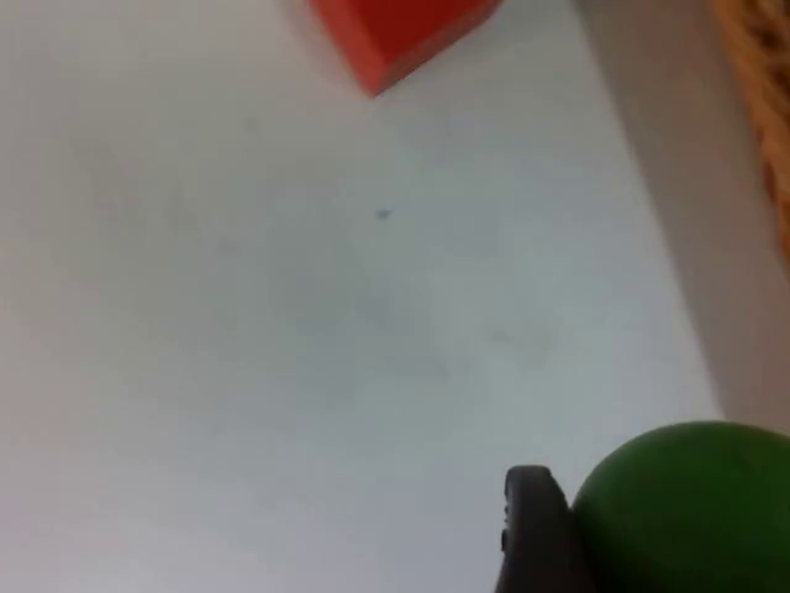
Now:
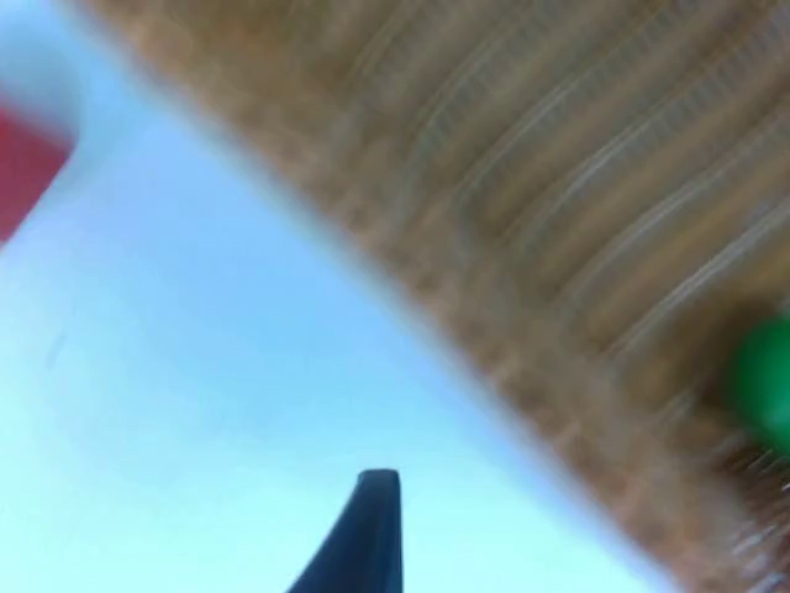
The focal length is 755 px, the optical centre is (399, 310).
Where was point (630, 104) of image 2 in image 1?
out of view
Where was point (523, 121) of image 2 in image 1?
out of view
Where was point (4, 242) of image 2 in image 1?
[371, 99]
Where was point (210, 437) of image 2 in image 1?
[500, 343]
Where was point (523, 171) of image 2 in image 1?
out of view
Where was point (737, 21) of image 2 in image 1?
out of view
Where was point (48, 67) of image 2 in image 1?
out of view
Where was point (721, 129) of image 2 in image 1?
out of view
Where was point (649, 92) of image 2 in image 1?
out of view
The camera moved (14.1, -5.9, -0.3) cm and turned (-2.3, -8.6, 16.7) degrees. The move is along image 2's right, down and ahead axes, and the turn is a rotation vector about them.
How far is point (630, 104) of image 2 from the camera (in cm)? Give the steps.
In image 1: out of view, so can't triangulate
Depth ≈ 23.9 cm
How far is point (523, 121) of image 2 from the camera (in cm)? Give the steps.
In image 1: out of view, so can't triangulate
Depth ≈ 24.0 cm
